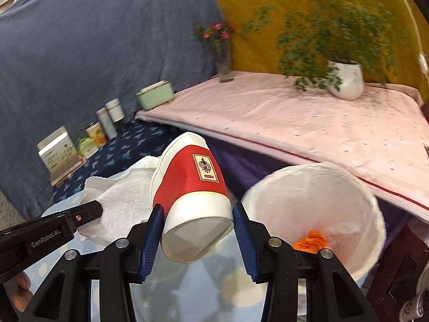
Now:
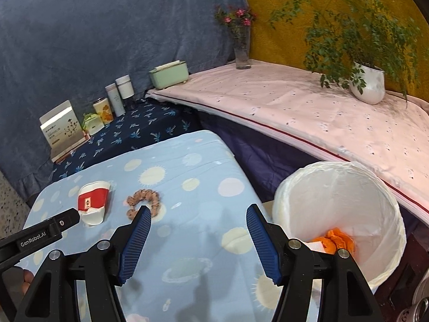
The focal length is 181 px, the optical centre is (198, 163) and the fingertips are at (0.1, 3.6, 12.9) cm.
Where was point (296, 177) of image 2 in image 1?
[263, 184]
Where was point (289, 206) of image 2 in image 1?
[256, 212]
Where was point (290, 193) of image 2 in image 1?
[257, 200]
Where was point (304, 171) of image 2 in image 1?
[272, 178]
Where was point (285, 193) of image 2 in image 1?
[250, 201]
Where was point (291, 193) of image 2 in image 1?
[259, 200]
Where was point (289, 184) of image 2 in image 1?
[256, 192]
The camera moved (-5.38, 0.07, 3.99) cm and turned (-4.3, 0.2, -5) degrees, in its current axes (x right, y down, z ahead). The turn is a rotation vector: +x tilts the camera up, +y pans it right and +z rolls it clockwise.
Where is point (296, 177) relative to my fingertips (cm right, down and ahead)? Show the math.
In image 1: (263, 184)
Lens distortion: too large to triangulate
Depth by eye ≈ 28.1 cm
Right of the camera ≈ 16.9 cm
Down from the camera ≈ 2.3 cm
Offset = (right, down, depth) - fingertips = (16.9, 2.3, 28.1) - (0.1, 3.6, 12.9) = (16.8, -1.3, 15.2) cm
Is that point where the fingertips would close? no
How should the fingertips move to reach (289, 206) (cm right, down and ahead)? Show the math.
In image 1: (256, 212)
Lens distortion: too large to triangulate
Depth by eye ≈ 24.6 cm
Right of the camera ≈ 13.8 cm
Down from the camera ≈ 6.5 cm
Offset = (right, down, depth) - fingertips = (13.8, 6.5, 24.6) - (0.1, 3.6, 12.9) = (13.7, 2.9, 11.7) cm
Is that point where the fingertips would close? no
